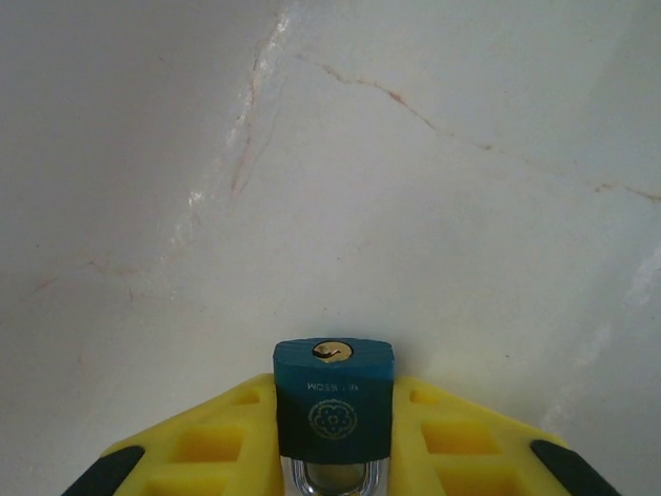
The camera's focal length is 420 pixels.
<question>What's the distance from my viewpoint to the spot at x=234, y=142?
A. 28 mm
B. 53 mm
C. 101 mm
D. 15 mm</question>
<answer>C.</answer>
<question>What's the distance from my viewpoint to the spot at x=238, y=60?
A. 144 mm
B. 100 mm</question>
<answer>B.</answer>
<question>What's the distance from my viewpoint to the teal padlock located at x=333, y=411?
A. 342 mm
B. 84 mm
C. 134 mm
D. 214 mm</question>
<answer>B.</answer>
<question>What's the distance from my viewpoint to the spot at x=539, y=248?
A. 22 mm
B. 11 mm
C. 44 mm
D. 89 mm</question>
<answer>D.</answer>
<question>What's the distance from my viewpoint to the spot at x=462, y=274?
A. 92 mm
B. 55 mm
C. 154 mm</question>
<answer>A.</answer>
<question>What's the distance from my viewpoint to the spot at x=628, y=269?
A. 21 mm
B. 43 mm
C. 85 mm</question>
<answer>C.</answer>
